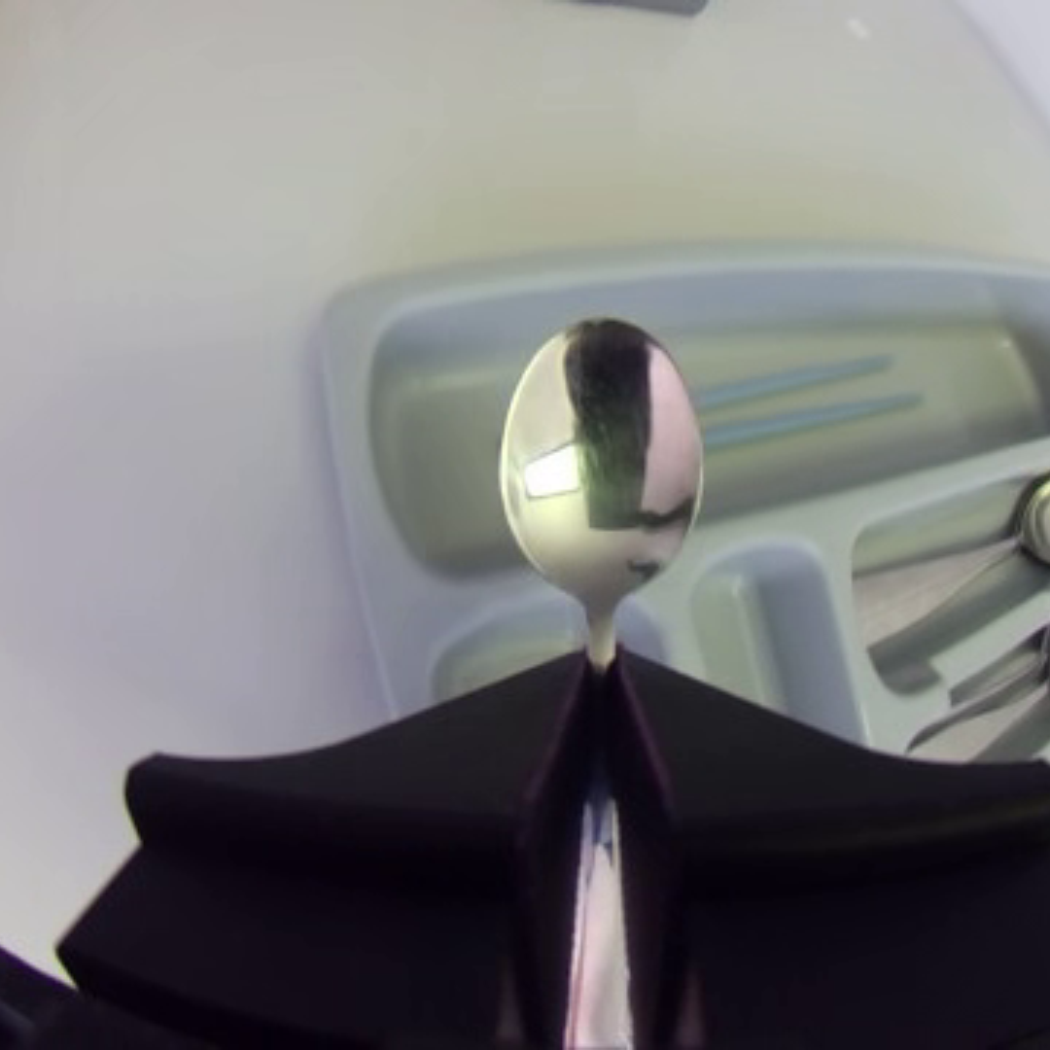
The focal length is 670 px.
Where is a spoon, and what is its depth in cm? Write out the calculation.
Location: (599, 447)
Edges: (506, 429), (684, 539)
Size in the image = √((684 - 506)² + (539 - 429)²) = 209 px
Real size ≈ 3.2 cm
Depth = focal length · real size / size in the image = 670 · 3.2 / 209 = 10.3 cm
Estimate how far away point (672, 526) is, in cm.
10.2
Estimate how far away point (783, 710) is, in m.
0.193
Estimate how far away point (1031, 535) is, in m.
0.270
